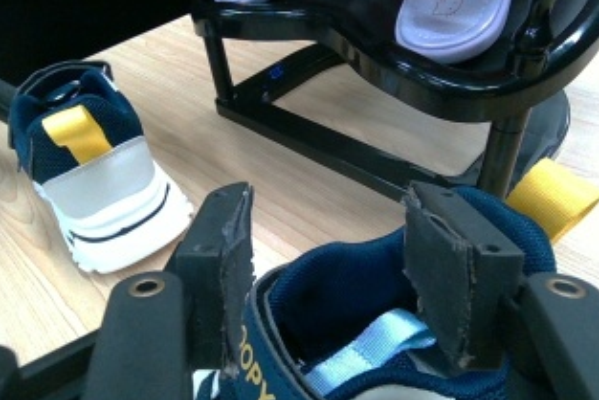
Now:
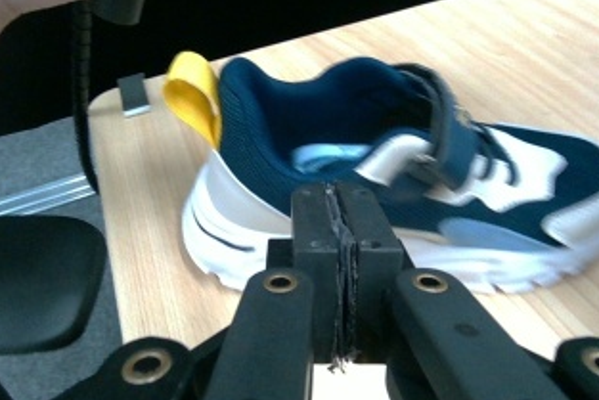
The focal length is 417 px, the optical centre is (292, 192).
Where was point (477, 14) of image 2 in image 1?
[165, 35]
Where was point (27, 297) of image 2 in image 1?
out of view
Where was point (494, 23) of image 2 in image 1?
[175, 37]
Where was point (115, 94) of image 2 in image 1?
out of view
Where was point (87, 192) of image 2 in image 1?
out of view
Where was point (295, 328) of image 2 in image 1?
on the gripper
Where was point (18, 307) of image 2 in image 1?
out of view
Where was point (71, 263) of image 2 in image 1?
out of view
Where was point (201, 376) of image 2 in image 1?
on the gripper
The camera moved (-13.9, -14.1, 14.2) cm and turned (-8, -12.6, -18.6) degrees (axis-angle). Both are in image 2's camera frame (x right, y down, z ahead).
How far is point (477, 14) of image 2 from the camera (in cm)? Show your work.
In image 1: (165, 35)
Lens distortion: small
With the camera's turn undone = (165, 35) rotated by (8, 12.6, 18.6) degrees = (321, -49)
Parallax in x = 321 - 477 = -156 px
Pixels from centre = 321 - 292 = 29 px
Depth = (focal length * move right - pixels from centre * move ahead) / parallax = (417 * (-13.9) - 29 * 14.2) / (-156) = (-5796.3 - 411.8) / (-156) = -6208.1 / (-156) = 39.8 cm
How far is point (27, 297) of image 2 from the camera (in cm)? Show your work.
In image 1: out of view, so can't triangulate
Depth ≈ 24.2 cm
